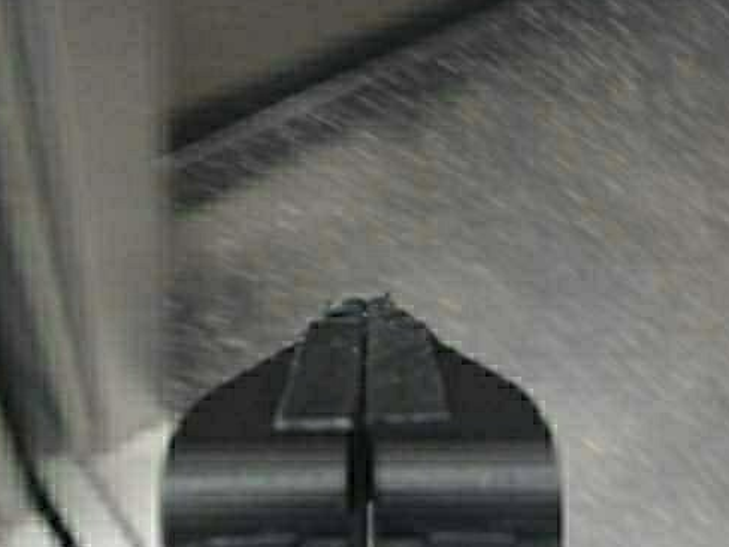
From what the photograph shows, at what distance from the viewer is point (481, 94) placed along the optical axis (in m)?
1.52

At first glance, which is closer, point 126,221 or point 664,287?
point 126,221

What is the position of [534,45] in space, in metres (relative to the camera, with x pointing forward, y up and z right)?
(1.588, 0.380, 0.282)

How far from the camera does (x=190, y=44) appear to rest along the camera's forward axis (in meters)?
1.24

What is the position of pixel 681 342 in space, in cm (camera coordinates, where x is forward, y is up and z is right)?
(131.2, -9.6, 43.9)

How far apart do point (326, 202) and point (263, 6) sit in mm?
290

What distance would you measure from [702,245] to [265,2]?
0.72m

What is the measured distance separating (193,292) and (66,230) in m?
0.48

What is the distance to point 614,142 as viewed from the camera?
4.893 feet

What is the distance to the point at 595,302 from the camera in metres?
1.34

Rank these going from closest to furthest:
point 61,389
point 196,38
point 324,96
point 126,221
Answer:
1. point 126,221
2. point 61,389
3. point 196,38
4. point 324,96

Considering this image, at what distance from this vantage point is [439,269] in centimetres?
134.7

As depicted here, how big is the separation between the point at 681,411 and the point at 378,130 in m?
0.60

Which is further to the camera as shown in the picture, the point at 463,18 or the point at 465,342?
the point at 463,18

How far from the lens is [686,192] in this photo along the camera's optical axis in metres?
1.45

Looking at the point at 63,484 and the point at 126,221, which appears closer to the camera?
the point at 126,221

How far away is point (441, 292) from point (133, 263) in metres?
0.53

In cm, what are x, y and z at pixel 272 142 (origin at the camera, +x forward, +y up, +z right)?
(143.6, 19.5, -13.6)

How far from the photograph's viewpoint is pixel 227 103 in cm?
138.9

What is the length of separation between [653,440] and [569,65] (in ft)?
2.15

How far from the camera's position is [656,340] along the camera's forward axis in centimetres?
131.2

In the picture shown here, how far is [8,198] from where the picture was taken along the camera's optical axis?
0.76 meters

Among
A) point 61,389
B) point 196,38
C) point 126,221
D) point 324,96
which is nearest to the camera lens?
point 126,221
